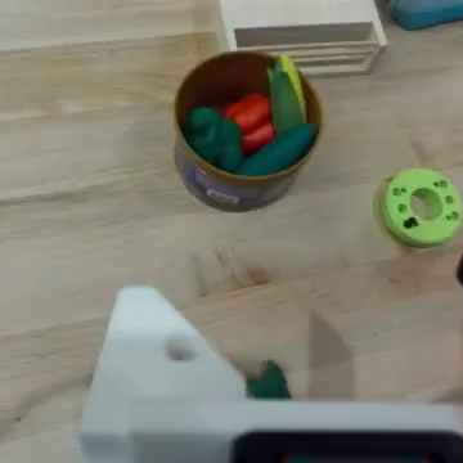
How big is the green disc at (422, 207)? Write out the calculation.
Actual span ≈ 8.7 cm
Endpoints: (392, 178), (451, 236)
Span in the image = √((451 - 392)² + (236 - 178)²) = 83 px
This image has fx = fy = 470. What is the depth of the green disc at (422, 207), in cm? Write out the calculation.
Distance from the camera = focal length × actual span / span in the image = 470 × 8.7 / 83 = 49.3 cm
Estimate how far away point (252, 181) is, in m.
0.41
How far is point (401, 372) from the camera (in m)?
0.47
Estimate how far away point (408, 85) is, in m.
0.58
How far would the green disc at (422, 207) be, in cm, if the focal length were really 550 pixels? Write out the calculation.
Distance from the camera = focal length × actual span / span in the image = 550 × 8.7 / 83 = 57.7 cm
